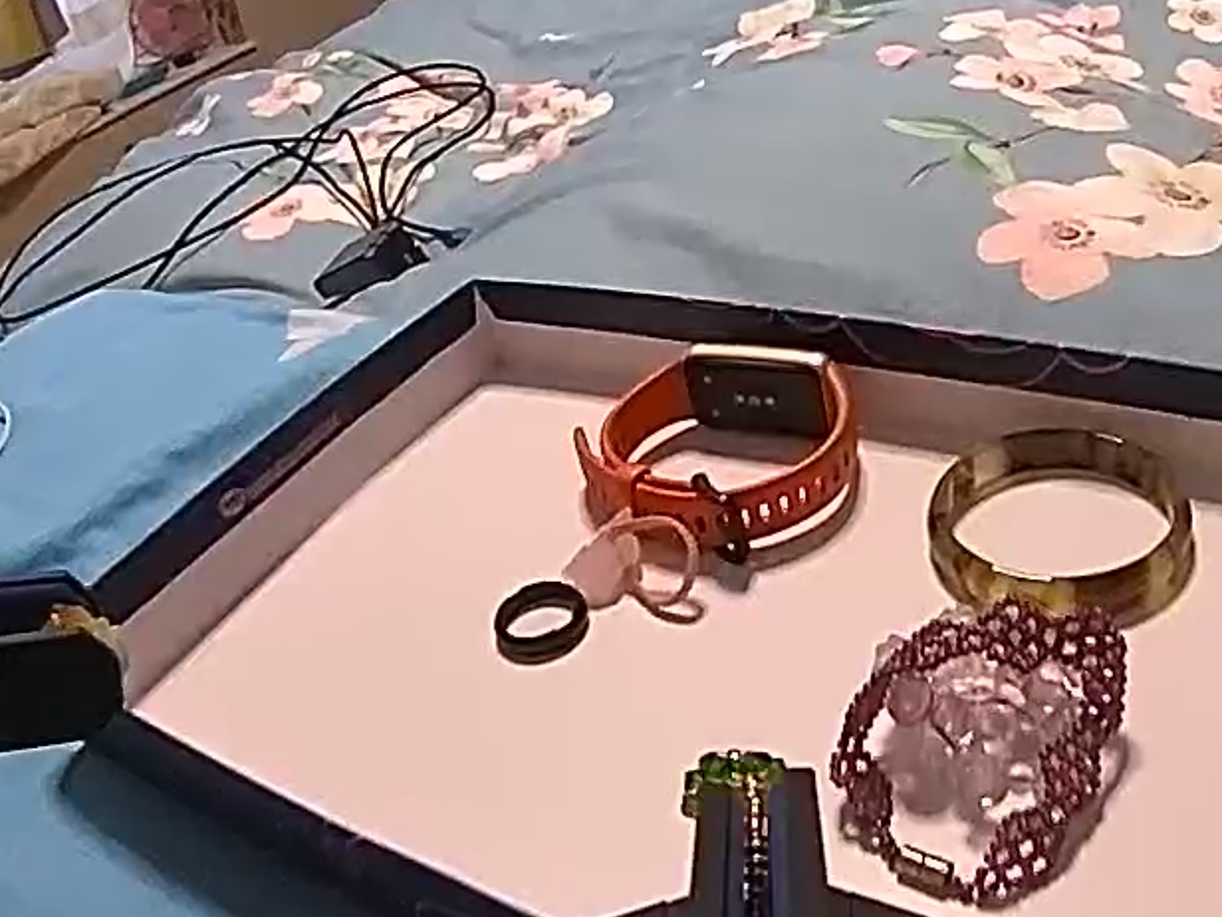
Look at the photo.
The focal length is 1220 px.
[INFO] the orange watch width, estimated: 2.8 in.
